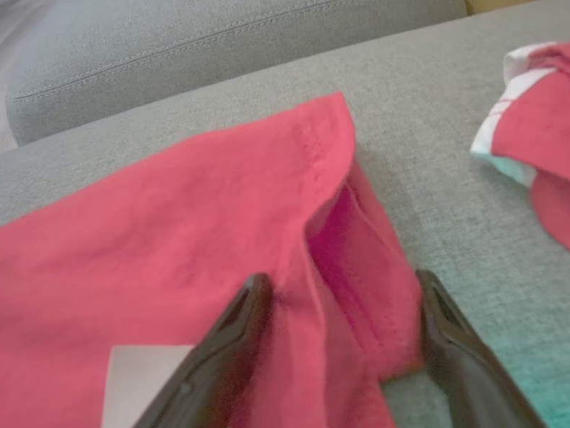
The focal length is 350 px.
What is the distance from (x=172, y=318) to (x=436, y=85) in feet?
0.49

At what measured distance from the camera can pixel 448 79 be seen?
16.4cm

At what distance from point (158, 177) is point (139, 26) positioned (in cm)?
36.0

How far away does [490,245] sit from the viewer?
0.10 m

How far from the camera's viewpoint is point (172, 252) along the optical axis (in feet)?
0.38

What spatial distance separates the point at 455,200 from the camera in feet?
0.36

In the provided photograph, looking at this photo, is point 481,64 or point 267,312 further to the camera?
point 481,64

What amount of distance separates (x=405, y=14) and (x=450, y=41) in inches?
8.78

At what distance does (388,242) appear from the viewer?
0.323 feet

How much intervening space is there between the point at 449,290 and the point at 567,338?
0.03 meters

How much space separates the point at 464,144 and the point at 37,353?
154mm

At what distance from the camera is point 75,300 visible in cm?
11.3

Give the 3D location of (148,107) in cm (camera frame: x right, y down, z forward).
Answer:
(-8.3, -6.5, 23.9)

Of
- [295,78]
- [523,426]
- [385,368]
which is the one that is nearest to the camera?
[523,426]

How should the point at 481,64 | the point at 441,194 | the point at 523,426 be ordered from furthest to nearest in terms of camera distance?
the point at 481,64
the point at 441,194
the point at 523,426

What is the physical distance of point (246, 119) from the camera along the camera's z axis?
0.599 feet

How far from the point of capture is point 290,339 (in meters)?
0.09

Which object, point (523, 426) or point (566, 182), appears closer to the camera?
point (523, 426)

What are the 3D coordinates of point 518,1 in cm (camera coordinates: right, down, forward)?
(24.4, -22.4, 35.8)

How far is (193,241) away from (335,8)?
0.36 meters

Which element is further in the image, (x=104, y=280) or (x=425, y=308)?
(x=104, y=280)

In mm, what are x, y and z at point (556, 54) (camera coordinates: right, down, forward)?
(84, -51, 104)

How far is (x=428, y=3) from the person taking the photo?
1.276 ft
